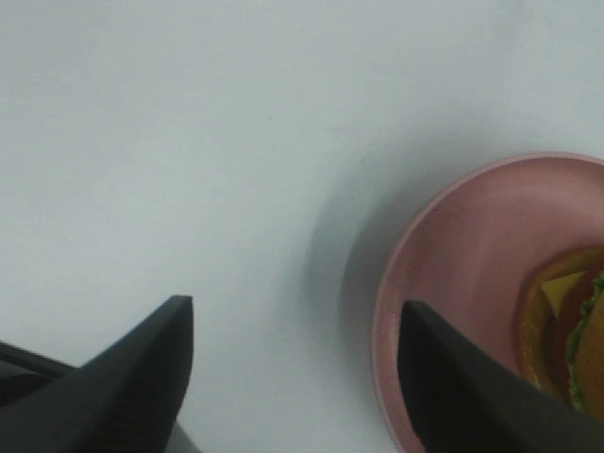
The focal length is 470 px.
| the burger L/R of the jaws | Right |
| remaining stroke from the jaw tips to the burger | 8.9 cm |
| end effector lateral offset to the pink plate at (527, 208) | 13.5 cm right |
